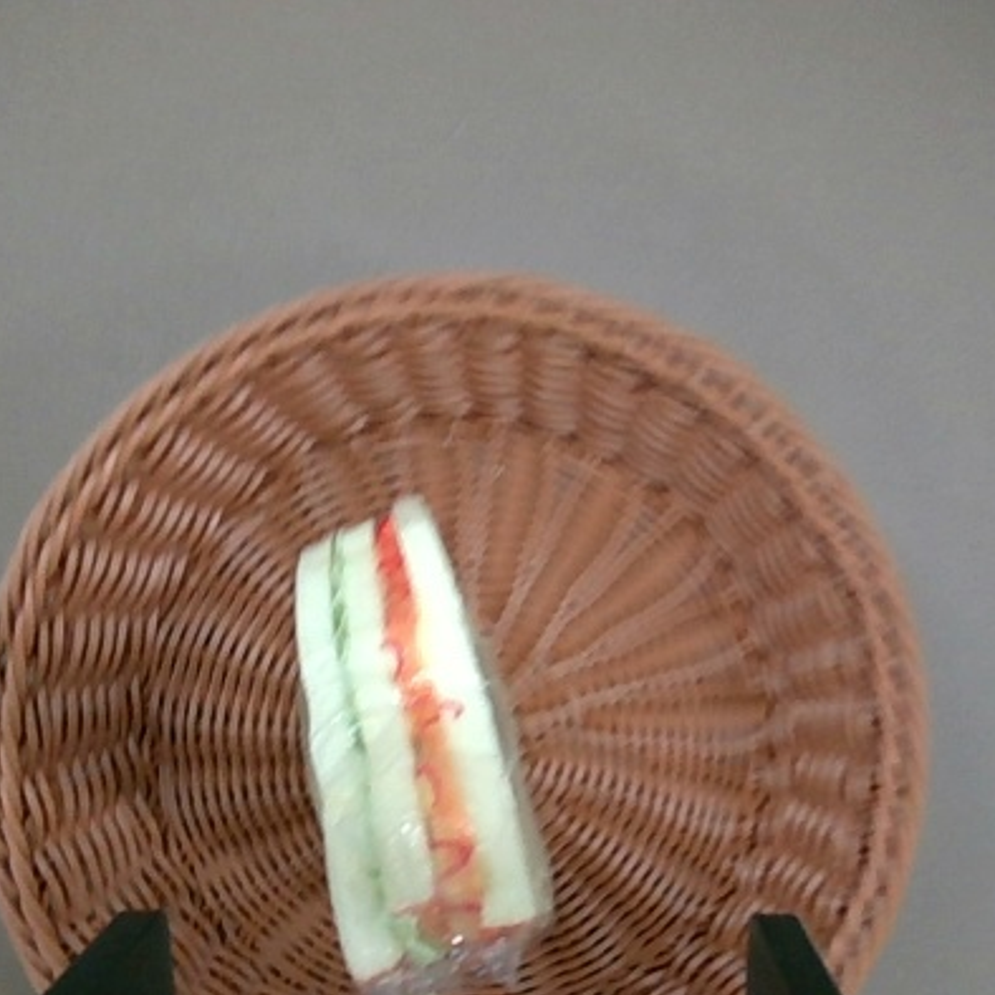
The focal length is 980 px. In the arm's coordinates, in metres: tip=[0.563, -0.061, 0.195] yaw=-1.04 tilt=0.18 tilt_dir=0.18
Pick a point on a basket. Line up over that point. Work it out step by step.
Basket: at (680, 584)
Spot straight below the gripper: (469, 826)
Offset right in the image ≈ 0.074 m
Offset up in the image ≈ 0.063 m
Image right, in the arm's axes = (cos(yaw), sin(yaw)) = (cos(-1.04), sin(-1.04)) = (0.506, -0.862)
Image up, in the arm's axes = (-sin(yaw), cos(yaw)) = (0.862, 0.506)
Move = offset right × image right + offset up × image up = 0.074 × (0.506, -0.862) + 0.063 × (0.862, 0.506) = (0.092, -0.032) m
Goal = tip + move = (0.563, -0.061) + (0.092, -0.032) = (0.655, -0.093) m
Length of the move = √(0.092² + (-0.032)²) = 0.097 m
Lined up before the move (within 0.02 m)? 0.097 ≥ 0.02, so no
